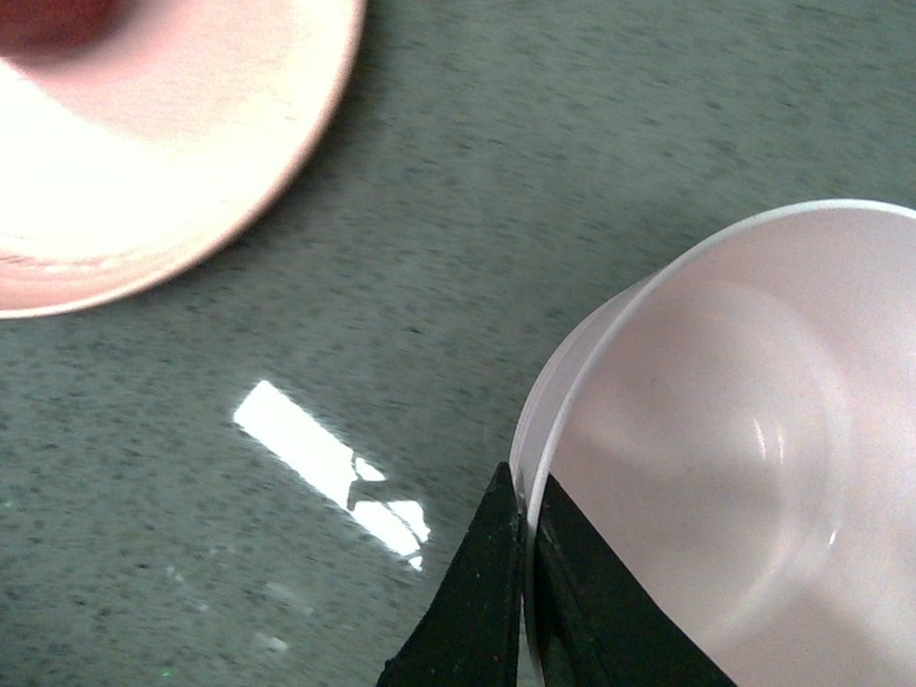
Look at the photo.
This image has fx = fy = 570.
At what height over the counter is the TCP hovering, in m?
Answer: I'd estimate 0.09 meters.
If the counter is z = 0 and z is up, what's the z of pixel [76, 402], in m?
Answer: Its height is 0.00 meters.
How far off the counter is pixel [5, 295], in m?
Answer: Its height is 0.02 meters.
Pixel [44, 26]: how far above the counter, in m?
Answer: It's 0.03 meters up.
